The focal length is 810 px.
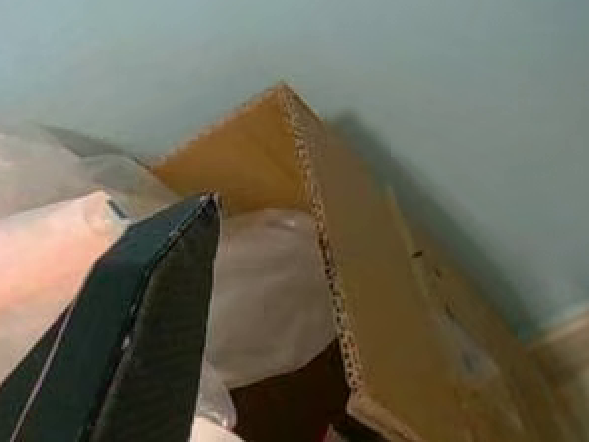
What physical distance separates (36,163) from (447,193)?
0.259 metres

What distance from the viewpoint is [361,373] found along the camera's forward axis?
309 millimetres

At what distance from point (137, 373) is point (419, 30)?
0.382 meters

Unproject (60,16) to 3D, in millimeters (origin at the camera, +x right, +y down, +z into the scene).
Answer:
(-120, -106, 422)

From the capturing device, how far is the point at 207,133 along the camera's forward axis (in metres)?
0.433

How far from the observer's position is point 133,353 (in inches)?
3.20

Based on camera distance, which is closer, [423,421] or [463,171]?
[423,421]

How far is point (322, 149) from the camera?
41.1cm

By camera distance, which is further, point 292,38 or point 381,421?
point 292,38

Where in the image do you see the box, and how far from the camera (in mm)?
[352,262], 363 mm

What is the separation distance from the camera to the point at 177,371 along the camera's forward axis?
9.5 cm

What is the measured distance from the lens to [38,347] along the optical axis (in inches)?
3.28

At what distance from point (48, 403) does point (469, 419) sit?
0.344 metres

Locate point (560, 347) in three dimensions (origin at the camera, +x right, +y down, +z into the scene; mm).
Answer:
(228, 109, 687)

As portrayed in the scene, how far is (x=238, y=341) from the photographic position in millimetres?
460

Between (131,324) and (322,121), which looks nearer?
(131,324)

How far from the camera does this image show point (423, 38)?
1.440ft
